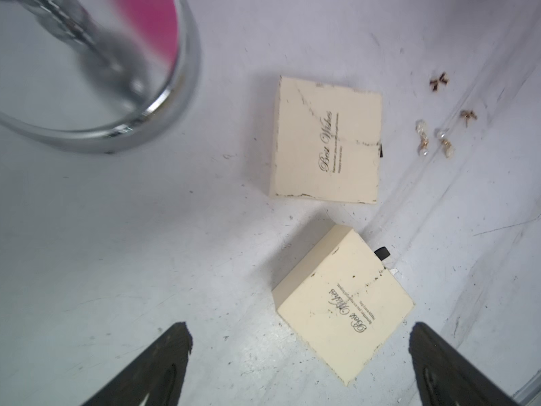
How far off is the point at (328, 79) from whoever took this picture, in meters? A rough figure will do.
approx. 0.20 m
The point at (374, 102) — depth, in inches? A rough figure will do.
approx. 6 in
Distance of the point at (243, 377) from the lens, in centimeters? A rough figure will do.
approx. 19 cm
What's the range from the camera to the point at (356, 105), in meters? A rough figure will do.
approx. 0.16 m
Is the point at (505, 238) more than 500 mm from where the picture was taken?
nope
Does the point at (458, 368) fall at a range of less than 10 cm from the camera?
yep
